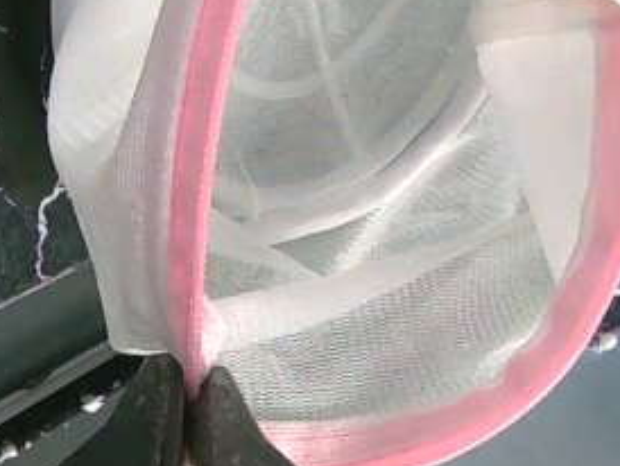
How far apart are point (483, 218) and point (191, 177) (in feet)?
0.357

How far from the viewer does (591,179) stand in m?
0.201

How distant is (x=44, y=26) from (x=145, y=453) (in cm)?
13.1

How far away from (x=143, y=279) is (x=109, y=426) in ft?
0.089

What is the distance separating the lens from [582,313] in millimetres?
193

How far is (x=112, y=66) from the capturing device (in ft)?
0.413

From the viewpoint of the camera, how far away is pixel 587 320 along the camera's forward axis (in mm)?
194

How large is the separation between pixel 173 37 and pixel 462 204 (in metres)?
0.115

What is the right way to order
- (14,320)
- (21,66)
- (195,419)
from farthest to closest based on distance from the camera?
(14,320) → (21,66) → (195,419)

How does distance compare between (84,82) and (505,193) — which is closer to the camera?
(84,82)

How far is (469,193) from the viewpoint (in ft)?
0.706

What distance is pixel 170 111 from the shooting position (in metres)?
0.117

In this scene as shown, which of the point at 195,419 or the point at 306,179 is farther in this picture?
the point at 306,179

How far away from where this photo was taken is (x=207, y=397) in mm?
121

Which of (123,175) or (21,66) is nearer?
(123,175)

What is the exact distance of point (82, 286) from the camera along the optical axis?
0.768 feet

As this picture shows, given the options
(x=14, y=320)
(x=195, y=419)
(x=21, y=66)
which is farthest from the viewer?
(x=14, y=320)

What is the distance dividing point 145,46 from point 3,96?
86 millimetres

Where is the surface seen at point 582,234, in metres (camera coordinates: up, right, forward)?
(0.000, 0.059, 0.200)

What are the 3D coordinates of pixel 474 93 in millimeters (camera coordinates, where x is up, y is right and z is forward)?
(32, 37, 211)

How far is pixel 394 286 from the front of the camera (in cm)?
20.1

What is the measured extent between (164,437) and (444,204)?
0.421ft

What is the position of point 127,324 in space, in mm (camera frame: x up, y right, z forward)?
(-14, -28, 133)
